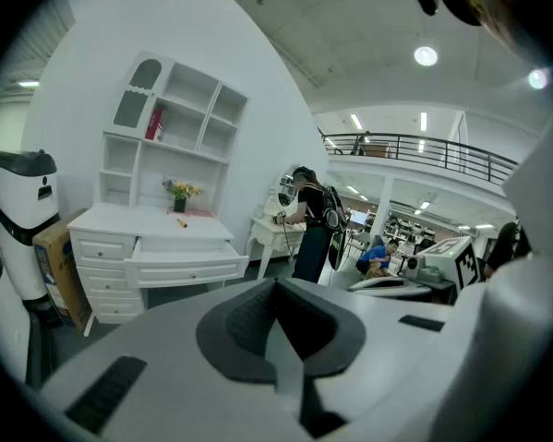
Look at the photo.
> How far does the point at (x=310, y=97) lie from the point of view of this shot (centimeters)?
Roughly 353.7cm.
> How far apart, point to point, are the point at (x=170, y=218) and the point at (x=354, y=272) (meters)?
Around 3.465m, point to point.
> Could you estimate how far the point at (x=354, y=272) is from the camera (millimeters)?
About 2868mm.
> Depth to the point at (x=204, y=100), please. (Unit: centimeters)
Approximately 92.5cm.
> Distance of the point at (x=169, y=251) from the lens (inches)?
About 28.7in.
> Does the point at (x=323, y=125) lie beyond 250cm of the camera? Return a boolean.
True
